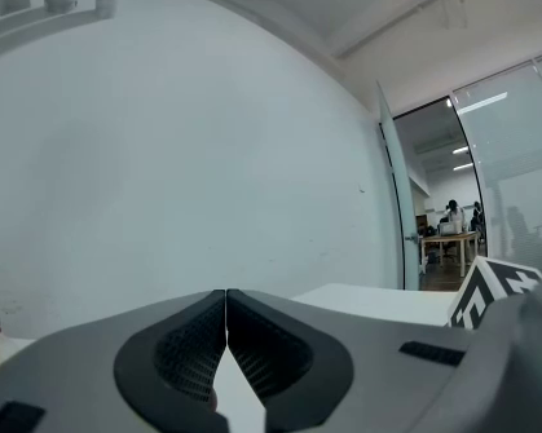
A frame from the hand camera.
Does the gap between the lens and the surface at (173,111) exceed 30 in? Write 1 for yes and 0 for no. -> 0
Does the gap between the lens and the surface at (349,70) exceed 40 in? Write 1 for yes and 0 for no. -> 1
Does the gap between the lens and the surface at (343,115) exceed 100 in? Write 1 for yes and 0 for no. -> 0
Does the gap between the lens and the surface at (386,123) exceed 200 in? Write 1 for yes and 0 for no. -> 0
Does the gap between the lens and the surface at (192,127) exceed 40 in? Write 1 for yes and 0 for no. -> 0
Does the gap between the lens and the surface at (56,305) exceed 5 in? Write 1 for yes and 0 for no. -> 1
